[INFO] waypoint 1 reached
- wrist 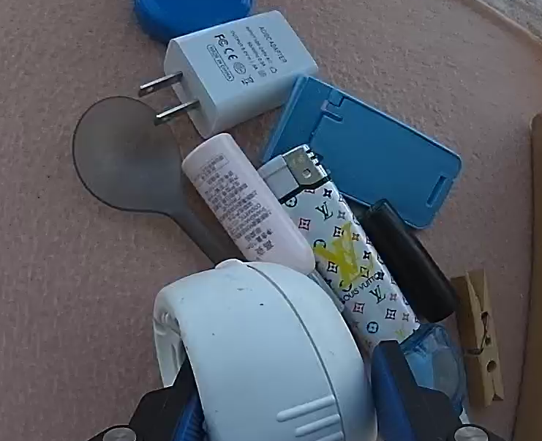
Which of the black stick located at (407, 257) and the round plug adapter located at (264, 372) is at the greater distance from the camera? the black stick
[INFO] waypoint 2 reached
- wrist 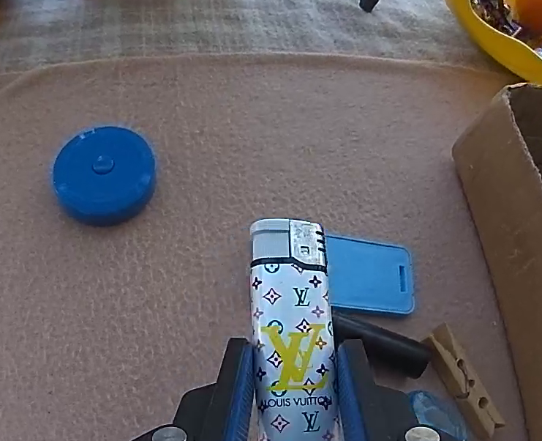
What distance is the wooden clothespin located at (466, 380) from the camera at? 0.180m
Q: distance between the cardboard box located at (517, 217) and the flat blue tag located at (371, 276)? 0.078m
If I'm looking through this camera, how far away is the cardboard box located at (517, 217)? 0.193m
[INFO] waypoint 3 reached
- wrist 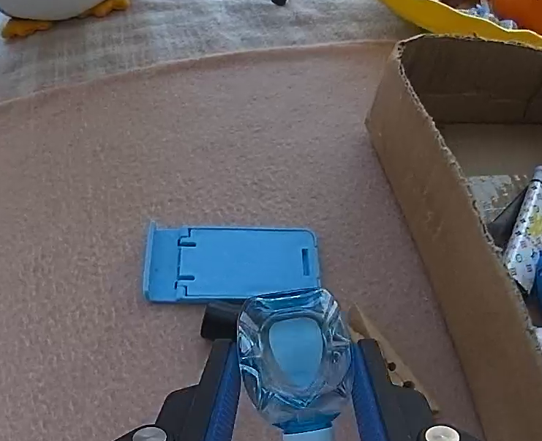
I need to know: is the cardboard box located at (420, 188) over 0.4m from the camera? no
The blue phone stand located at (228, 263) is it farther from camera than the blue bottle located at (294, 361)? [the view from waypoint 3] yes
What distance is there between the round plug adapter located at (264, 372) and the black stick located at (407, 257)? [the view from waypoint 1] 0.086m
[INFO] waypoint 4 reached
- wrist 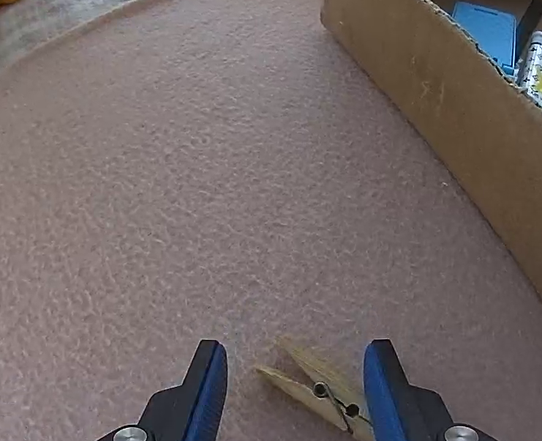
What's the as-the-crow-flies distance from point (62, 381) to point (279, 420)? 0.073m
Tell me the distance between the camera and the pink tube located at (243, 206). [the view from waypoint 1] 0.147m
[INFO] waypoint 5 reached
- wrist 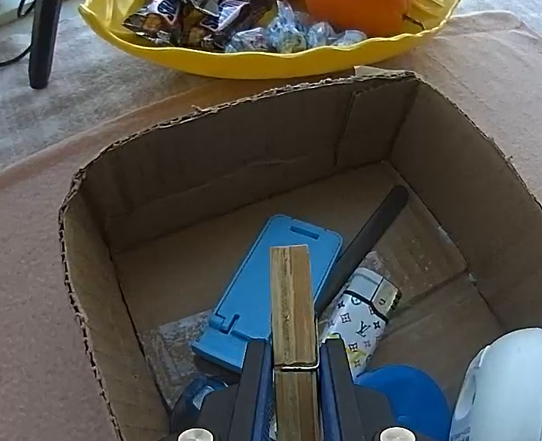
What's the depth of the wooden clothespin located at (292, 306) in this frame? 0.122m
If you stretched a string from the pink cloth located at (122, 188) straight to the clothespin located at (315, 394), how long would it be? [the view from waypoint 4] 0.105m
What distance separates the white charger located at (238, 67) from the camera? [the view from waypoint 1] 0.149m
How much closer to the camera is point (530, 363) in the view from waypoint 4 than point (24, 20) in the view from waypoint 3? 0.153m
